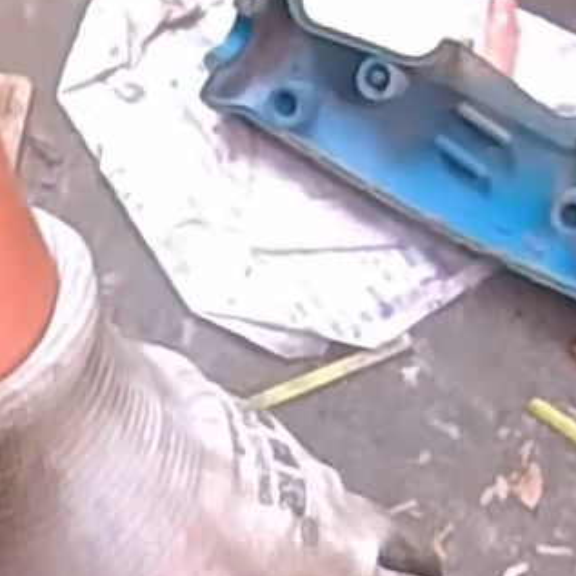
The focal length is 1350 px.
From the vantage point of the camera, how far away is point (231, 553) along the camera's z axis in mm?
285

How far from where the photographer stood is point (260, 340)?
1.339ft

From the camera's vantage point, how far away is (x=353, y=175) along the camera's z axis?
40.2 centimetres

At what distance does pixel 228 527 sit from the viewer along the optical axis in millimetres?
285

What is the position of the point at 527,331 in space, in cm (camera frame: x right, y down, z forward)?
(7.1, 1.3, 40.1)

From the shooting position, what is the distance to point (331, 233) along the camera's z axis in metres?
0.41

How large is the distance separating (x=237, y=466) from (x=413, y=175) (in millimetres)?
135

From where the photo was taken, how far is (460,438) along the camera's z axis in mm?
398

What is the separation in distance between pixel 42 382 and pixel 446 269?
17.0 centimetres

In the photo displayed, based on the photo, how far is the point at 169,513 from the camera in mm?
280

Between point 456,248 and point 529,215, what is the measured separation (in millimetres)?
24

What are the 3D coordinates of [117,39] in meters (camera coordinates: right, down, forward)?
(-0.054, -0.079, 0.429)

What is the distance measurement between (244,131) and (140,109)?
0.112 feet

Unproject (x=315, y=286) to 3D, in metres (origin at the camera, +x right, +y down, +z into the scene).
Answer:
(0.008, -0.001, 0.408)

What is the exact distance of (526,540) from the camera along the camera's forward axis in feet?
1.28

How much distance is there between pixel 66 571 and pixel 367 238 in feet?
0.55

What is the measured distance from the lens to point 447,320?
403 mm
